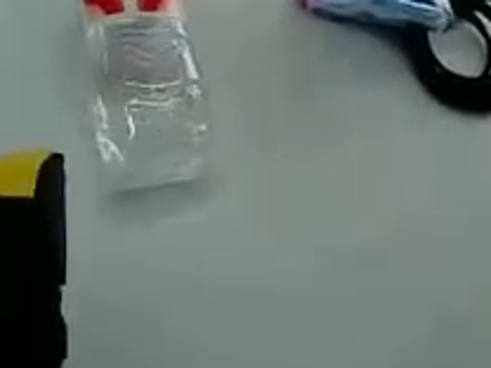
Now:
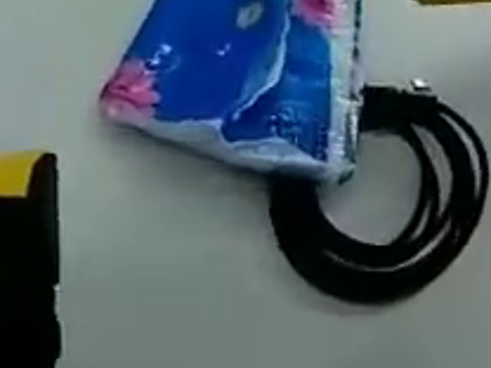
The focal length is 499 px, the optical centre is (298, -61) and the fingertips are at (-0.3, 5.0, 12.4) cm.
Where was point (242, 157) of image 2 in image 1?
[395, 10]
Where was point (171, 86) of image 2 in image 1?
out of view
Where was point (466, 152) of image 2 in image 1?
out of view
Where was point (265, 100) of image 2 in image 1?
out of view
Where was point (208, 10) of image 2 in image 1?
out of view
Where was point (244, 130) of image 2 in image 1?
out of view
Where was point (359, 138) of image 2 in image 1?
[450, 8]
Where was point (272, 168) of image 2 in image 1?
[409, 19]
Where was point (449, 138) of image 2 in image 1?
out of view
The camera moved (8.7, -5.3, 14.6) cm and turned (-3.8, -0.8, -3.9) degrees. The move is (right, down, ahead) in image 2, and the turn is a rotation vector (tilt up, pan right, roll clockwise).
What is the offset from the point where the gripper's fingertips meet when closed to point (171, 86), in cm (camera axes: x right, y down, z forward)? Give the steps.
Same point in image 1: out of view, so can't triangulate
Estimated depth ≈ 21.0 cm
Right of the camera ≈ -5.7 cm
Down from the camera ≈ 6.5 cm
From the fingertips = (right, down, depth) - fingertips = (-5.7, 6.5, 21.0) - (-0.3, 5.0, 12.4) = (-5.4, 1.5, 8.6) cm
If I closed now, would that point be between the fingertips? no
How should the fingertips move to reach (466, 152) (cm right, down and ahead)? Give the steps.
Same point in image 1: out of view, so can't triangulate
Estimated depth ≈ 23.5 cm
Right of the camera ≈ 8.8 cm
Down from the camera ≈ 11.2 cm
From the fingertips = (right, down, depth) - fingertips = (8.8, 11.2, 23.5) - (-0.3, 5.0, 12.4) = (9.1, 6.2, 11.1) cm
If I closed now, would that point be between the fingertips? no
